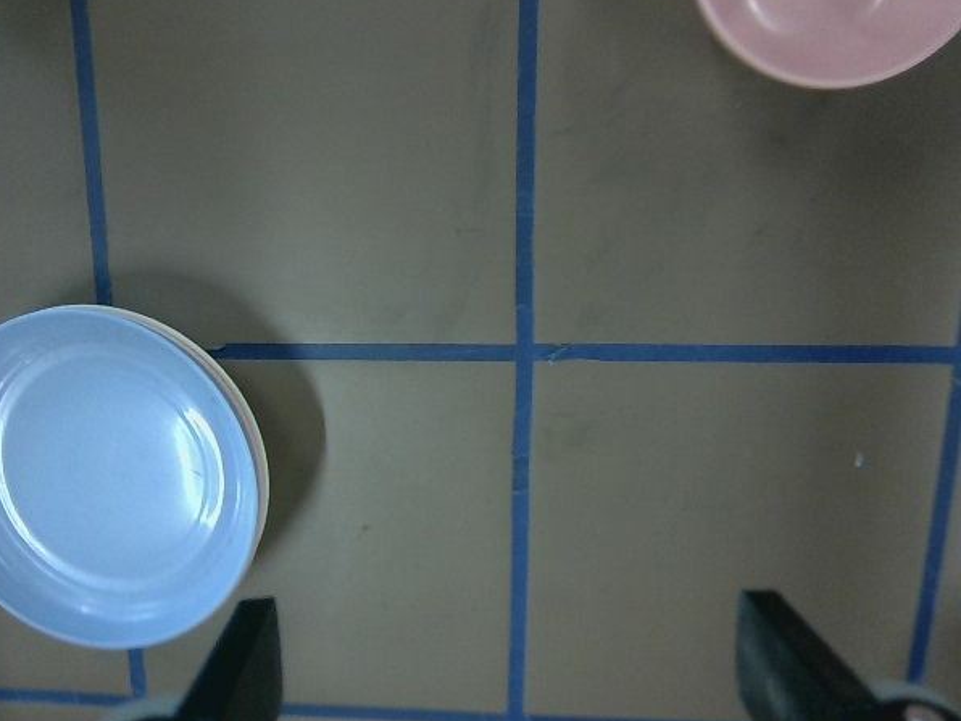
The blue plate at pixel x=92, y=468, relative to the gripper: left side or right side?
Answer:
From the hand's current position, the blue plate at pixel x=92, y=468 is to the left.
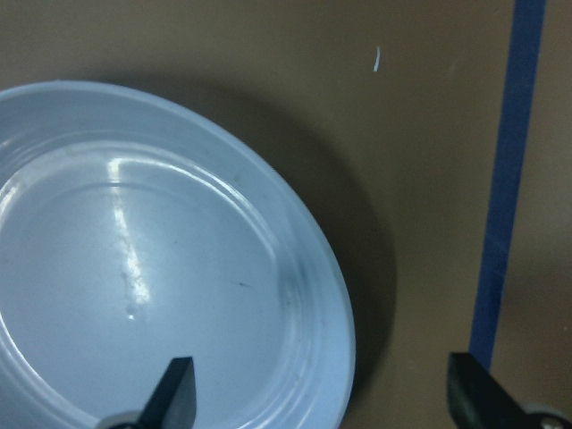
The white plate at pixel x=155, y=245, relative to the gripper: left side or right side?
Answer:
From the hand's current position, the white plate at pixel x=155, y=245 is to the left.
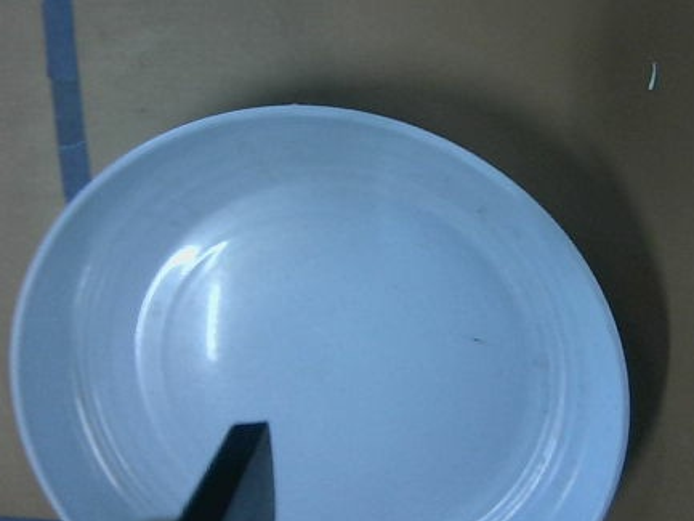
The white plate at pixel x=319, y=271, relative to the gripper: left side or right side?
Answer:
From the hand's current position, the white plate at pixel x=319, y=271 is to the left.
